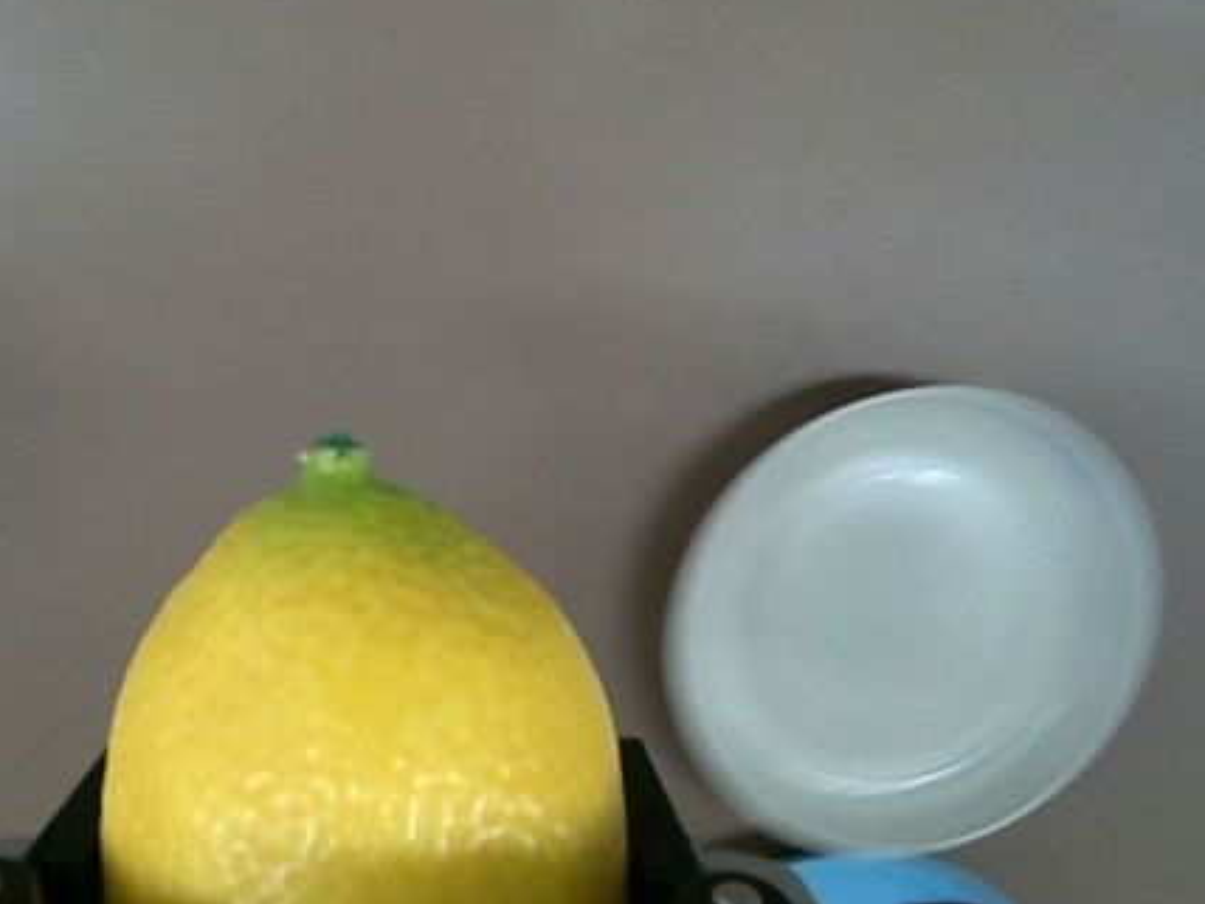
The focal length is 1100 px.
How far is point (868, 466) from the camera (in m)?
0.44
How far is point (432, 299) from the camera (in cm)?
41.9
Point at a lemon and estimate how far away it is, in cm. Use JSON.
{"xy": [364, 784], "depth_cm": 10.7}
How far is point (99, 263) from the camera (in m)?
0.41
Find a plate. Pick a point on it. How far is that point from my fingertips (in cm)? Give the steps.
Where the fingertips would meet: at (382, 813), depth ≈ 16.4 cm
Plate: at (913, 612), depth ≈ 44.8 cm
Ahead = object depth − fingertip depth = 44.8 − 16.4 = 28.4 cm
Right of the fingertips ≈ 20.1 cm
Down from the fingertips ≈ 2.5 cm
Straight-line distance = √(ahead² + right² + down²) = √(28.4² + 20.1² + 2.5²) = 34.9 cm
